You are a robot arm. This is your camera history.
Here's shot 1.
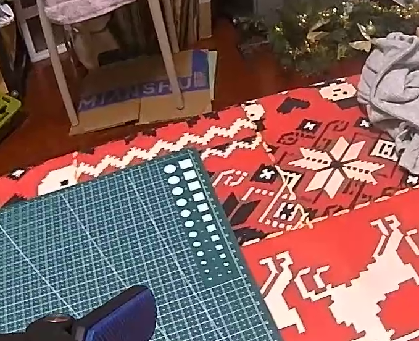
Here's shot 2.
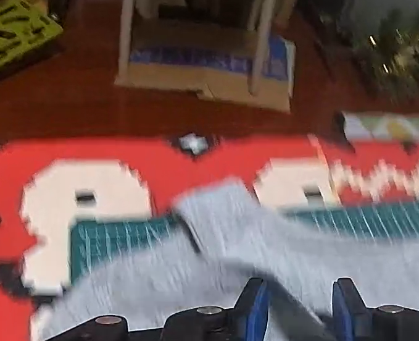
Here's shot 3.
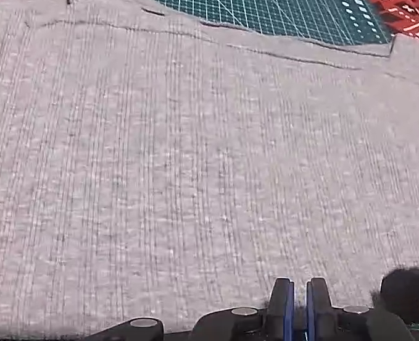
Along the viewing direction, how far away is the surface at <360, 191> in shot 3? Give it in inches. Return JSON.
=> {"estimate_in": 8.6}
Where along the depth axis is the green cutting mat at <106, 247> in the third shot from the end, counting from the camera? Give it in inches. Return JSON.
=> {"estimate_in": 17.7}
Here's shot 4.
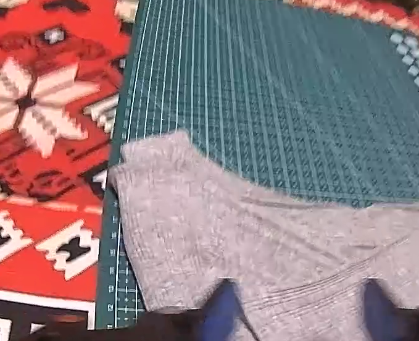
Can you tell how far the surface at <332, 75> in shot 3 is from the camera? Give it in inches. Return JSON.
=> {"estimate_in": 10.5}
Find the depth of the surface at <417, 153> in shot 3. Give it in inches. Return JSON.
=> {"estimate_in": 9.7}
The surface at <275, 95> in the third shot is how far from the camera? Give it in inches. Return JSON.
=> {"estimate_in": 9.5}
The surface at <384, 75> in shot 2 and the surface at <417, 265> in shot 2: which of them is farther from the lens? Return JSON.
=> {"estimate": "surface at <384, 75> in shot 2"}
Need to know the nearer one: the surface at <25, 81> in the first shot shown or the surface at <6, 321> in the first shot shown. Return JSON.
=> {"estimate": "surface at <6, 321> in the first shot shown"}
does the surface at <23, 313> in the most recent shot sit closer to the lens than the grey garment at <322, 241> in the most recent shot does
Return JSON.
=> {"estimate": true}
